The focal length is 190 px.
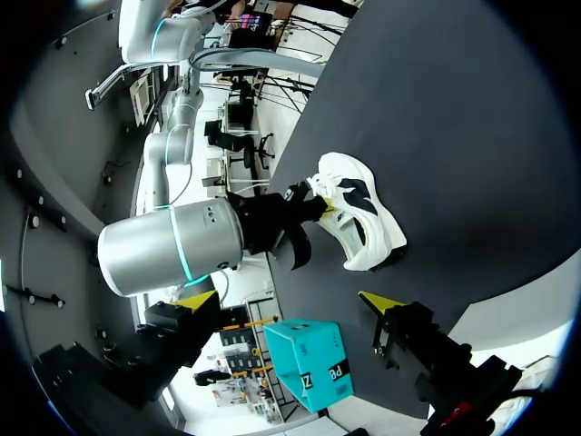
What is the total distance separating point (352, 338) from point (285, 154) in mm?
721

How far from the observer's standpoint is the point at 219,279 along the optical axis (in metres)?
2.980

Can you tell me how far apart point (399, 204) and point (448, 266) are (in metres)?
0.146

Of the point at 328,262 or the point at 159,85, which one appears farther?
the point at 159,85

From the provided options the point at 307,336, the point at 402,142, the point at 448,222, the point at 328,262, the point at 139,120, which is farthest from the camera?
the point at 139,120

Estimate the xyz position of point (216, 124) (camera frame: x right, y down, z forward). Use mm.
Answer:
(-1872, -2539, 4267)

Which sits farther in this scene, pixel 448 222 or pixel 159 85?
pixel 159 85

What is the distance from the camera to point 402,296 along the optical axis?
1.010 ft

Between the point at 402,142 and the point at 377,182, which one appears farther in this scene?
the point at 377,182

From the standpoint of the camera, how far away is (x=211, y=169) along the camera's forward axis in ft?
12.490

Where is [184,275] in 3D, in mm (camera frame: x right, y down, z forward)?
(-124, 63, 198)

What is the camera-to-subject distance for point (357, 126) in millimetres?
383

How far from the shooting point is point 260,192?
154.32 inches

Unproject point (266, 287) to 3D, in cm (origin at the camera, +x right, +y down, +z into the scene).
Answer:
(-39.2, 114.3, 324.4)

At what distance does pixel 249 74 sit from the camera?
108.9 cm

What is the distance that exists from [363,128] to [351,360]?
24.77 inches

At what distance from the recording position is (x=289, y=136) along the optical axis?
98.73 inches

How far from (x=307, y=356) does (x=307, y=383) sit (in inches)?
3.66

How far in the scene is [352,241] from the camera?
1.175 ft

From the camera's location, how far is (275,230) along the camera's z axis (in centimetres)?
25.7

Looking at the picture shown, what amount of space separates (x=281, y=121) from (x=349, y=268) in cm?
293.6

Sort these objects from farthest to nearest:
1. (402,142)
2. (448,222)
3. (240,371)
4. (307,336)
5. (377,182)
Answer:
(240,371), (307,336), (377,182), (402,142), (448,222)

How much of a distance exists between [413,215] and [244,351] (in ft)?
10.068
